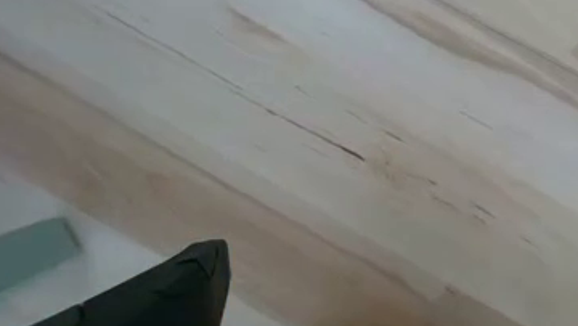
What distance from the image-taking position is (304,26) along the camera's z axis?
0.589ft

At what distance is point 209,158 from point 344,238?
56 mm

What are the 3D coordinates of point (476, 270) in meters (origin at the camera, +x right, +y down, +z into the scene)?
(0.068, 0.039, 0.180)

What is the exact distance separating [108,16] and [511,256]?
16.4cm

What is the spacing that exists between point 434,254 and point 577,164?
60 millimetres

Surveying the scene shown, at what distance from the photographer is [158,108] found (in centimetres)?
19.1

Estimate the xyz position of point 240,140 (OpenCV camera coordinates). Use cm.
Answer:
(-1.6, -0.8, 18.8)

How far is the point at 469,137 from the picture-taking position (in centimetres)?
17.5

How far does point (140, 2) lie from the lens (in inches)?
7.38

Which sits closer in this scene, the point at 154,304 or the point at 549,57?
the point at 154,304

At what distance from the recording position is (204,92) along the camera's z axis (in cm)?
18.8

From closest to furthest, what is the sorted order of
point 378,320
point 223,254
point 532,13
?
point 223,254, point 532,13, point 378,320

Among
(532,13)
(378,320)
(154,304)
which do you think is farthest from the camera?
(378,320)

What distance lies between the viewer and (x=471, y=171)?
0.176 meters

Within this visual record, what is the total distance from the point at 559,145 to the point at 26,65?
0.189 meters

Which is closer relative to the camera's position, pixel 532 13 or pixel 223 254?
pixel 223 254

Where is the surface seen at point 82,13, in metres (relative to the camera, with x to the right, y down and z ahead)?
(-0.070, -0.051, 0.191)

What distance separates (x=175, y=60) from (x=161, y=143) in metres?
0.030

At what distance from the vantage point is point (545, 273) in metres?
0.176

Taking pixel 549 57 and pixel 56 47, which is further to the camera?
pixel 56 47

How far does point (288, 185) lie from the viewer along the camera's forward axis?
187mm

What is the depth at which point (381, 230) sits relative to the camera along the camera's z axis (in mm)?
183

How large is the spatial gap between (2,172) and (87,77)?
0.047 metres
